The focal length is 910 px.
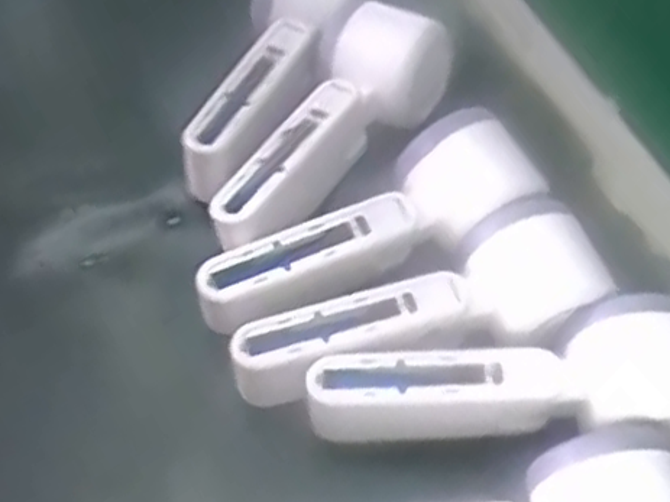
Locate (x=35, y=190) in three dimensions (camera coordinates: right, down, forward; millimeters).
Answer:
(-148, -30, 453)

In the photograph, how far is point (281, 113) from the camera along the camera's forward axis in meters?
0.431

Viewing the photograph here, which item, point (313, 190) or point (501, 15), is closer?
point (313, 190)

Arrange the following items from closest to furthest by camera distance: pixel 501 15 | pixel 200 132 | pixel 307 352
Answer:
pixel 307 352 → pixel 200 132 → pixel 501 15

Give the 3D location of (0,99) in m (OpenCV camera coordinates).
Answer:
(-0.272, -0.124, 0.746)

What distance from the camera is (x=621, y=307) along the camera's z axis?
37.3cm

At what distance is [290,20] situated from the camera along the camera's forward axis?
0.458m

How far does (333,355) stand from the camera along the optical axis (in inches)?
14.51

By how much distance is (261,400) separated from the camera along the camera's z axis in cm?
38.4

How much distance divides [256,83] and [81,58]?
0.391 m

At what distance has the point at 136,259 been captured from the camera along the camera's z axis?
435mm

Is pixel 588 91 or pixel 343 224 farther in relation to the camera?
pixel 588 91

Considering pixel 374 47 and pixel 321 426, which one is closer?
pixel 321 426

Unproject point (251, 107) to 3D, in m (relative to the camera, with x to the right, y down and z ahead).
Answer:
(-0.040, -0.068, 0.433)

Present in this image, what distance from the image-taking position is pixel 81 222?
0.450 m

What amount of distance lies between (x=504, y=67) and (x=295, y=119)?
14.4 centimetres

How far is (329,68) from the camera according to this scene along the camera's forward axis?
1.489 feet

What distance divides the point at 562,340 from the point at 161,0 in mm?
536

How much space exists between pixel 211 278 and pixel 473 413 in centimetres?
12.2

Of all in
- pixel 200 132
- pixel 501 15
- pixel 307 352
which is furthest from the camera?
pixel 501 15

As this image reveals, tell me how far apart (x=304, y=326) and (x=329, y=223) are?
4.8 cm

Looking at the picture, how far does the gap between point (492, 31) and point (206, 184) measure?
19.5 centimetres

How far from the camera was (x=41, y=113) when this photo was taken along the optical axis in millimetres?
810
